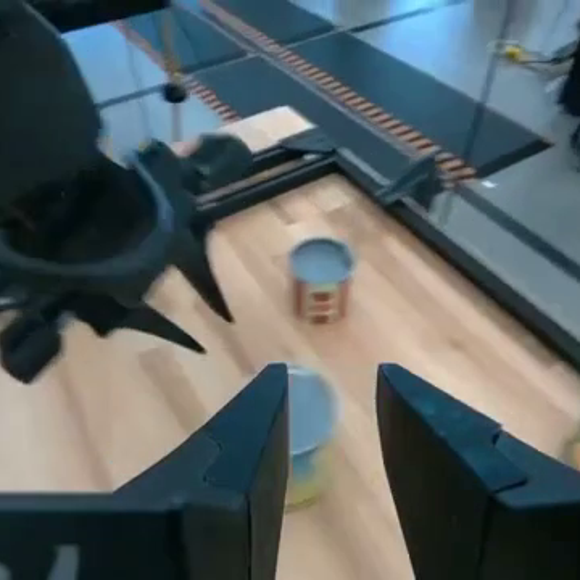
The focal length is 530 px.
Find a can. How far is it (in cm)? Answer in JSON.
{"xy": [319, 256], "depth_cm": 50.7}
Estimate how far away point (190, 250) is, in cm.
30.6
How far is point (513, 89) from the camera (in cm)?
246.4
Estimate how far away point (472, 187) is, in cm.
196.9
